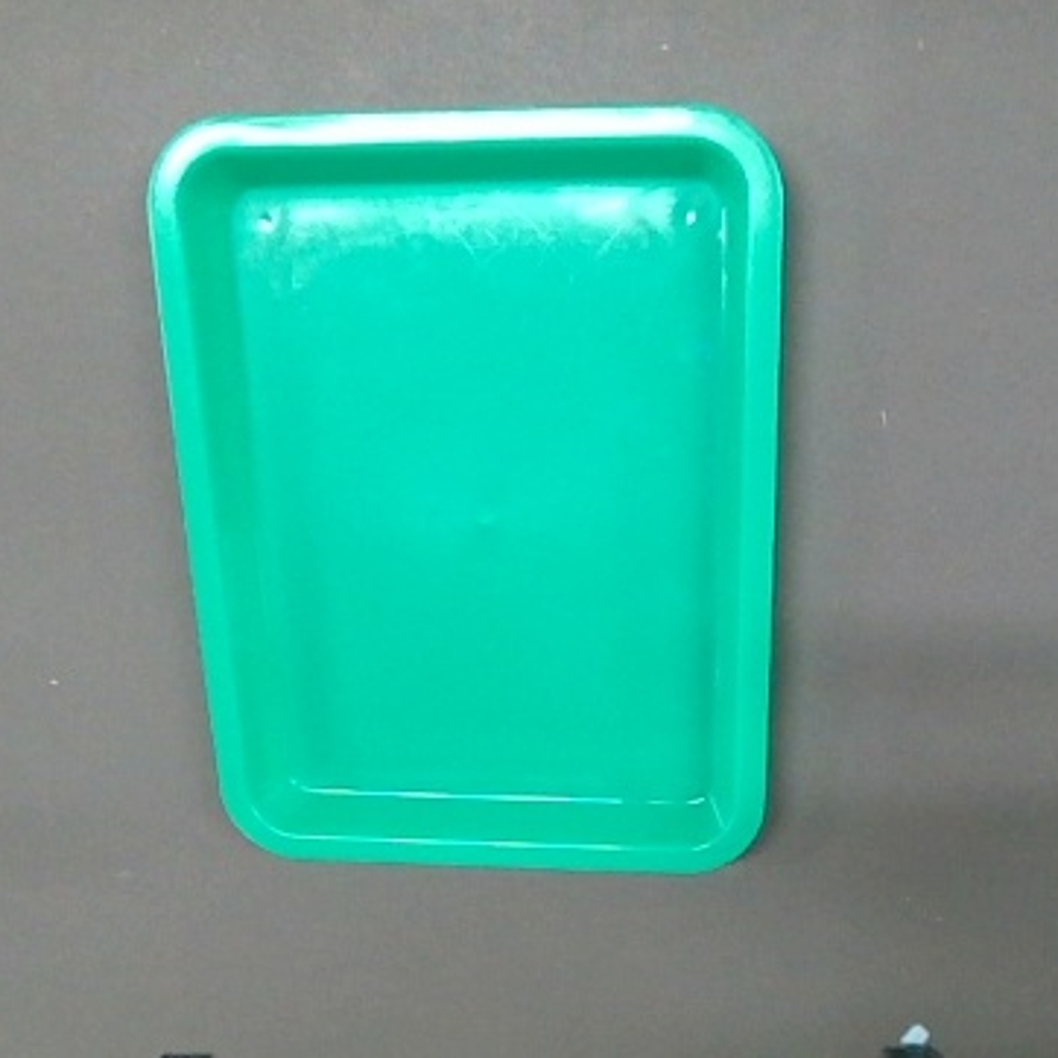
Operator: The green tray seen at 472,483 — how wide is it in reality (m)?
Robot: 0.264 m
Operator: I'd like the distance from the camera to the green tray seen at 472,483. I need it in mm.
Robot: 520 mm
